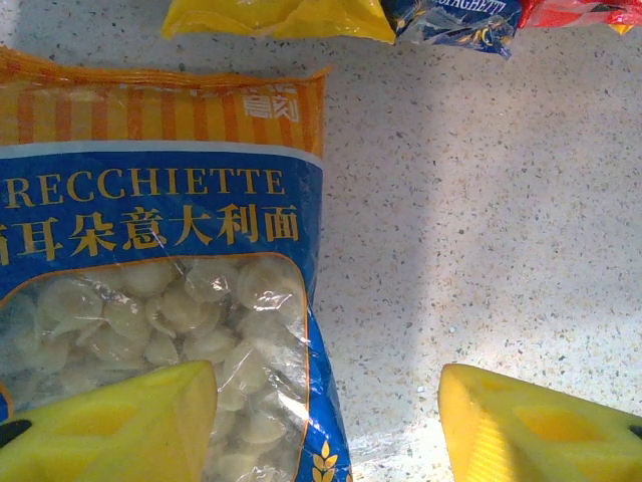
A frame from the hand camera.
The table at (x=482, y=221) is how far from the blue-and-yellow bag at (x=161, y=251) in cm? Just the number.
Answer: 20.0
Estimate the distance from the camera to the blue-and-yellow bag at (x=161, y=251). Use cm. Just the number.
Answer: 15.4
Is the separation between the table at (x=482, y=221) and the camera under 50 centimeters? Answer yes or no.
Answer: Yes.
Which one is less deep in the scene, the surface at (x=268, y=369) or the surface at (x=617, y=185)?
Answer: surface at (x=268, y=369)
